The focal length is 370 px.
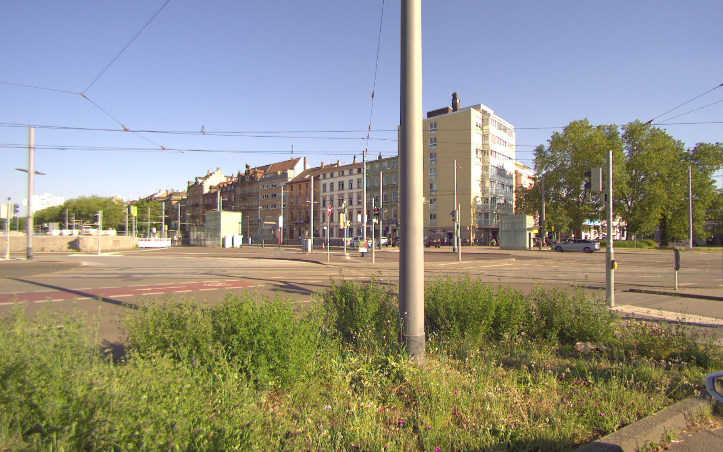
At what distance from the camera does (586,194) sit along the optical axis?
58.1 meters

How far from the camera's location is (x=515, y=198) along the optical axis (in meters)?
64.3

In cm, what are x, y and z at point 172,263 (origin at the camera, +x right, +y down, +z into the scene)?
(-947, 166, 1832)

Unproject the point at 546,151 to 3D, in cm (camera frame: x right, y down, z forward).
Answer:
(3202, -1295, 6521)

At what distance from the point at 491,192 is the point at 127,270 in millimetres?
61983

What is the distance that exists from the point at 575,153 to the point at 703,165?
22768 mm

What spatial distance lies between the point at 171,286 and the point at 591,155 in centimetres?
5822

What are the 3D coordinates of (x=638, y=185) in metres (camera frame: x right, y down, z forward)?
(48.60, -7.43, 65.76)

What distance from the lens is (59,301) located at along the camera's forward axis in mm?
8233

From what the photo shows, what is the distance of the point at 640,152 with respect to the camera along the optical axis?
5630cm

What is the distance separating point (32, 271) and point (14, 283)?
4.69 meters

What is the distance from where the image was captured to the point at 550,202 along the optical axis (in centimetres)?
6297

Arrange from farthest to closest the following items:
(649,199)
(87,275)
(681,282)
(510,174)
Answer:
1. (510,174)
2. (649,199)
3. (87,275)
4. (681,282)

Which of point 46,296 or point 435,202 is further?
point 435,202

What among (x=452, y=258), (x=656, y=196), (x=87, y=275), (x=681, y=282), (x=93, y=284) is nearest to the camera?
(x=93, y=284)

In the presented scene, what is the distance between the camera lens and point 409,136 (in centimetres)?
412

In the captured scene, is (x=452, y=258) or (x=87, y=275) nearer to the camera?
(x=87, y=275)

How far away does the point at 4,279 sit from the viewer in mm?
11577

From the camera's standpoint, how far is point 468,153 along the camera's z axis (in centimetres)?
6356

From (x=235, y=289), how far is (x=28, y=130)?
19.7 m

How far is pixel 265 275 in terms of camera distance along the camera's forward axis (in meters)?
13.4

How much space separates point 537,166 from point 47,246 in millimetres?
67161

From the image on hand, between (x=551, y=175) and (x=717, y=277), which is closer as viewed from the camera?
(x=717, y=277)
